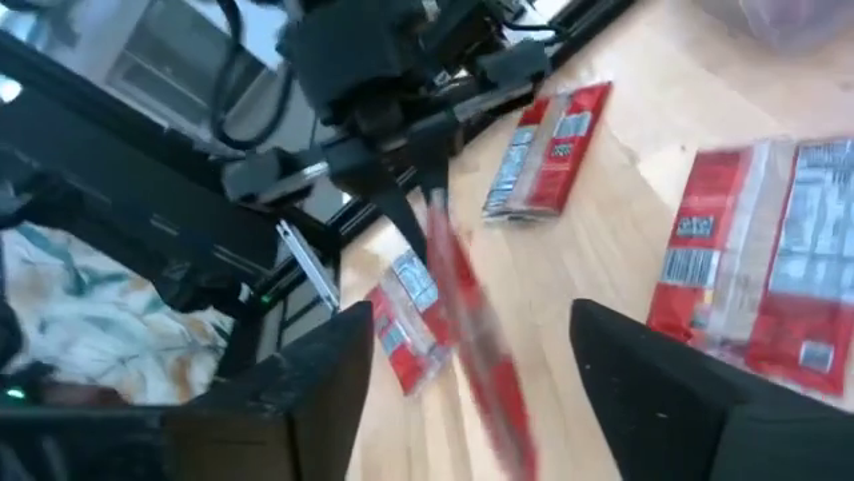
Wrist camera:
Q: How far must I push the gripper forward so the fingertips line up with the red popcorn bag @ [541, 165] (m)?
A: About 0.356 m.
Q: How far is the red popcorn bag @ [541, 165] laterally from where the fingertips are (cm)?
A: My estimate is 10.6 cm right.
